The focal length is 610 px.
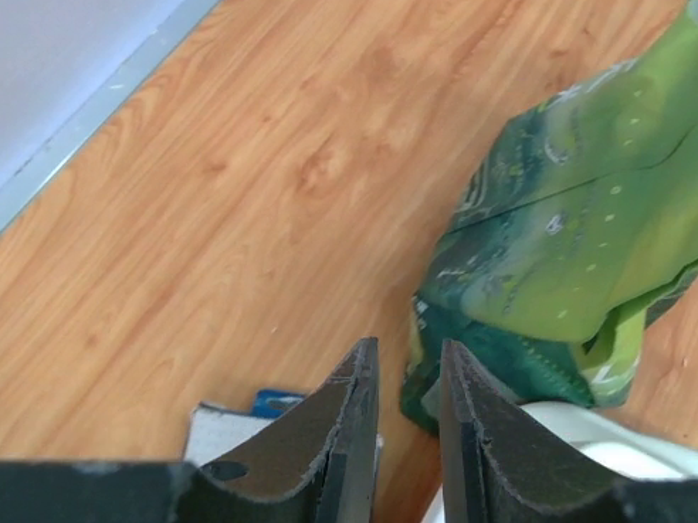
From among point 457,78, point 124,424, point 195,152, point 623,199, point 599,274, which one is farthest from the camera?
point 457,78

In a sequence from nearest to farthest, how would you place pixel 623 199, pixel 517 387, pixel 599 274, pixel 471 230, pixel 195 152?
pixel 599 274 → pixel 623 199 → pixel 517 387 → pixel 471 230 → pixel 195 152

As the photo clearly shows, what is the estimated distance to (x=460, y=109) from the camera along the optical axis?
1.647 feet

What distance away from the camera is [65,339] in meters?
0.42

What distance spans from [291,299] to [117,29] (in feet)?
0.84

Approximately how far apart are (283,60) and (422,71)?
11.4cm

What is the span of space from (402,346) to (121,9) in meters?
0.33

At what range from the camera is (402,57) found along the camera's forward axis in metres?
0.52

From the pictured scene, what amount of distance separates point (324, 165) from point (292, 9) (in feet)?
0.50

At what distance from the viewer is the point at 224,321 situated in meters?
0.43

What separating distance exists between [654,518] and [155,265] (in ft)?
1.45

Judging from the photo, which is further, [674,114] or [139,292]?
[139,292]

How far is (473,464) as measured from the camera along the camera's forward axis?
0.08 metres

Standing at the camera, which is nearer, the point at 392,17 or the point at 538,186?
the point at 538,186

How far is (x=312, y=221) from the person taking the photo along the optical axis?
0.46 metres

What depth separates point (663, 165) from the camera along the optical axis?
9.25 inches

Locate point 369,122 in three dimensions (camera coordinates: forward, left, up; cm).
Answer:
(49.4, -1.8, 11.1)

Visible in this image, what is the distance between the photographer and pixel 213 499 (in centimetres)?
3.6

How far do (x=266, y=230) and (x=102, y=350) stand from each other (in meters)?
0.14

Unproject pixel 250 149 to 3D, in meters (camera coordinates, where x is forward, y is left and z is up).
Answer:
(0.480, 0.073, 0.085)

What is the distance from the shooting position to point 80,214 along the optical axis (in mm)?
456

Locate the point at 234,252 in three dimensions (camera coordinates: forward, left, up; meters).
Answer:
(0.450, 0.080, 0.006)

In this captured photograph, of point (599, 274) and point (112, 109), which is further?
point (112, 109)
